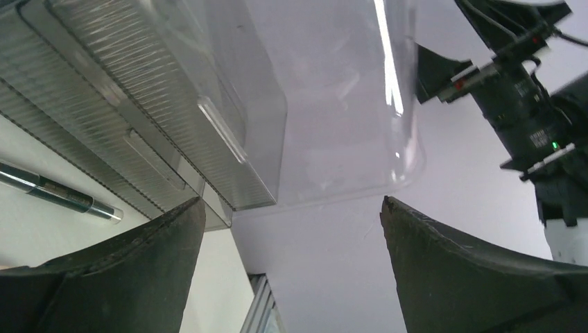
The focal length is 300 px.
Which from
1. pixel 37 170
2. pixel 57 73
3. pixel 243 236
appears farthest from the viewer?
pixel 243 236

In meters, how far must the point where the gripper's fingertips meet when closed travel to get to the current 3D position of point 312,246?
0.480

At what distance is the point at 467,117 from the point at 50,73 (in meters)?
0.527

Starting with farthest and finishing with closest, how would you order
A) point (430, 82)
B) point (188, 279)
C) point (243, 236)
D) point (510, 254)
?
point (243, 236) > point (430, 82) > point (188, 279) > point (510, 254)

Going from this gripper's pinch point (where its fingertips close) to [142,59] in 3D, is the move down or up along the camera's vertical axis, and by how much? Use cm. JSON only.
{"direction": "up", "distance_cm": 9.1}

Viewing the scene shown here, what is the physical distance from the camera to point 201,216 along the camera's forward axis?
14.4 centimetres

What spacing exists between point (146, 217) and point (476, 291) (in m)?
0.351

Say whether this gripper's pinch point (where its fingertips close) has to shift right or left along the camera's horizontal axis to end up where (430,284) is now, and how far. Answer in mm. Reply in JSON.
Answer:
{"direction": "right", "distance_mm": 45}

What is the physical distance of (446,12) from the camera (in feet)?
1.455

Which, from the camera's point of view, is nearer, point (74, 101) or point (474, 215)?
point (74, 101)

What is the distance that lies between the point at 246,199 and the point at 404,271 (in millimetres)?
224

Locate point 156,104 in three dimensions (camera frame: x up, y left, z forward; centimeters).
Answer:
(4.8, 10.6, 22.7)

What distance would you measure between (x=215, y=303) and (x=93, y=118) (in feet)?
1.078

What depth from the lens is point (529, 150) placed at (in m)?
0.332

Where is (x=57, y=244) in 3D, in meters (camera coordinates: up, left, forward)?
(-0.064, 0.197, 0.244)

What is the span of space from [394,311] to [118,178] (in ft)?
1.931

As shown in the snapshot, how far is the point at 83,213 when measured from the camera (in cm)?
27.1

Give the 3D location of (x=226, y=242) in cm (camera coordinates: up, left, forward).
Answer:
(-12.9, 11.9, 51.4)

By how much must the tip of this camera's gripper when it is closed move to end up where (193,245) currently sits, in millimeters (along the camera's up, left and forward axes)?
(-17, 44, -18)

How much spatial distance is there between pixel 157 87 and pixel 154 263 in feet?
0.524

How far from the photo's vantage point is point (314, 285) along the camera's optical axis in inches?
25.02

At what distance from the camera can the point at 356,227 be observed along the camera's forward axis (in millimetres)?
577

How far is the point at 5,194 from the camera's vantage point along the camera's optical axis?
0.218 meters

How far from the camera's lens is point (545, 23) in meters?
0.288

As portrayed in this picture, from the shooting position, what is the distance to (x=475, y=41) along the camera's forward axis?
0.449 metres

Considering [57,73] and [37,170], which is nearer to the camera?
[57,73]

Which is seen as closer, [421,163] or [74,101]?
[74,101]
